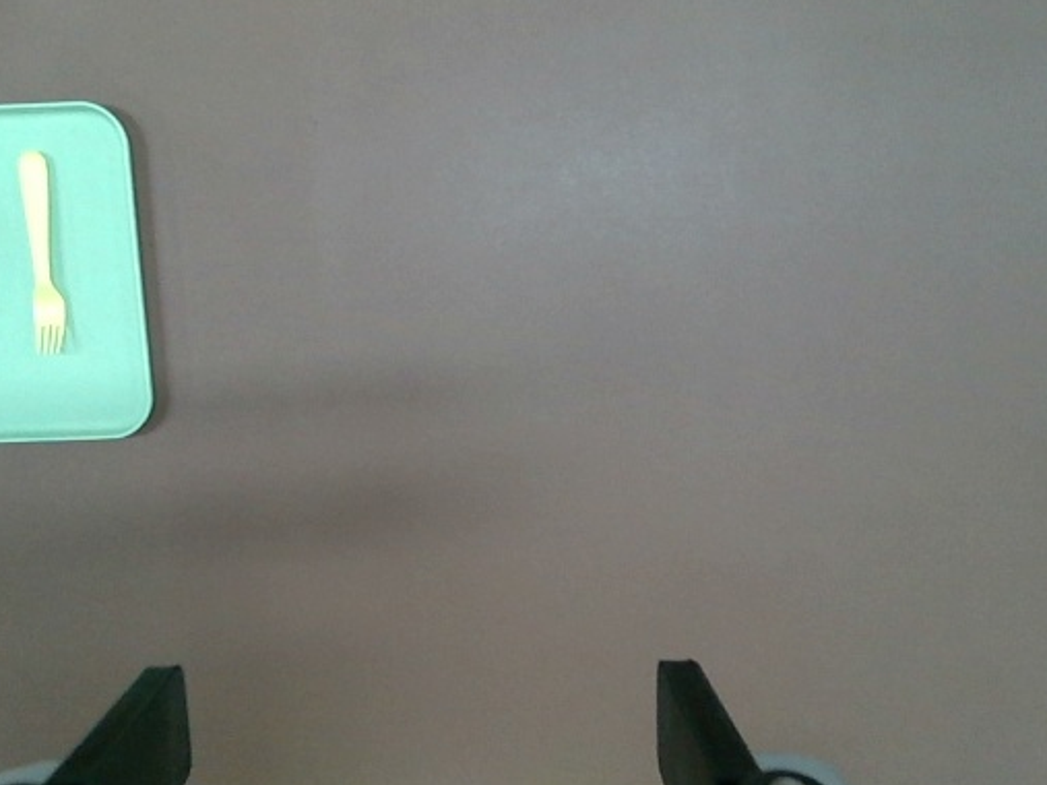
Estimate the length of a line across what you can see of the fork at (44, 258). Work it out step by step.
True size ≈ 15.9 cm
Edge pixels: (34, 151), (54, 352)
Size in pixels = √((54 − 34)² + (352 − 151)²) = 202 px
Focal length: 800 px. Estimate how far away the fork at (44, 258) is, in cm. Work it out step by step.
Depth = focal length × true size ÷ size in pixels = 800 × 15.9 ÷ 202 = 63.0 cm
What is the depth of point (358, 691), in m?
0.696
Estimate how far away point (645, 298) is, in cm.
64.0
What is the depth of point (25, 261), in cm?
63.6
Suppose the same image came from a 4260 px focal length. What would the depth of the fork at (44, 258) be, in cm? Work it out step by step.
Depth = focal length × true size ÷ size in pixels = 4260 × 15.9 ÷ 202 = 335.3 cm
